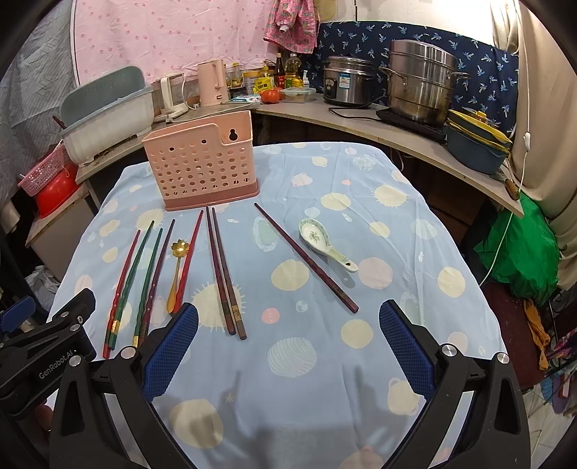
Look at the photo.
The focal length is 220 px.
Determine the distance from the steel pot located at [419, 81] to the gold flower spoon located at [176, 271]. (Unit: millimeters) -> 877mm
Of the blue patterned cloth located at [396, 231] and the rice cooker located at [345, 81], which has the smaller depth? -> the blue patterned cloth
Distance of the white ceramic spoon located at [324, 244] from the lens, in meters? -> 0.304m
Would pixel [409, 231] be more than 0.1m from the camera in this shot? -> yes
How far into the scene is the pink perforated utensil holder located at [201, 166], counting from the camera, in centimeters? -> 33.3cm
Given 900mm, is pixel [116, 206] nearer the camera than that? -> yes
